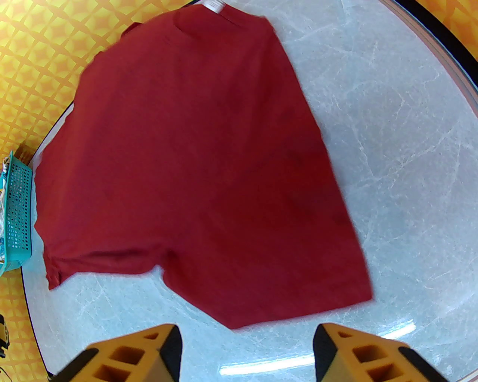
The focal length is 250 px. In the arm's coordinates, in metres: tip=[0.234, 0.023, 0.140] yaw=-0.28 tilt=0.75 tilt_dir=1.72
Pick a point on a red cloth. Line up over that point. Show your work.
Red cloth: pixel (188, 159)
Going straight down, the gripper lands at: (299, 284)
Gap right in the picture ~ -0.119 m
Gap up in the picture ~ 0.134 m
Picture right, in the arm's axes = (cos(yaw), sin(yaw)) = (cos(-0.28), sin(-0.28)) = (0.961, -0.276)
Picture up, in the arm's axes = (-sin(yaw), cos(yaw)) = (0.276, 0.961)
Move = gap right * picture right + gap up * picture up = -0.119 * (0.961, -0.276) + 0.134 * (0.276, 0.961) = (-0.077, 0.162) m
Target = tip + move = (0.234, 0.023) + (-0.077, 0.162) = (0.157, 0.185) m
Distance to move = sqrt((-0.077)**2 + 0.162**2) = 0.179 m
Lined up to begin with (within 0.02 m)? 0.179 >= 0.02, so no
